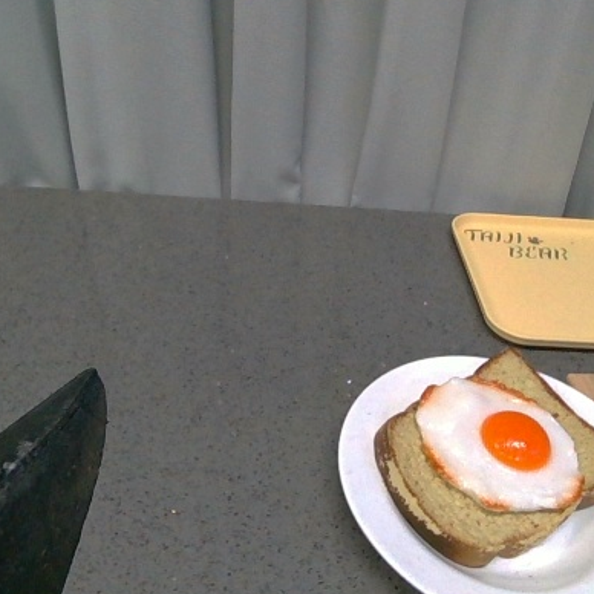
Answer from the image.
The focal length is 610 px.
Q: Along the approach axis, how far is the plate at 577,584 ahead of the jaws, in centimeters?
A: 12.6 cm.
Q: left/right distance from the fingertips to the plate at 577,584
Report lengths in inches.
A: From here, 5.6 in to the right.
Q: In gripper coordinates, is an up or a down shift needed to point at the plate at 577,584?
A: It's down in the gripper's frame.
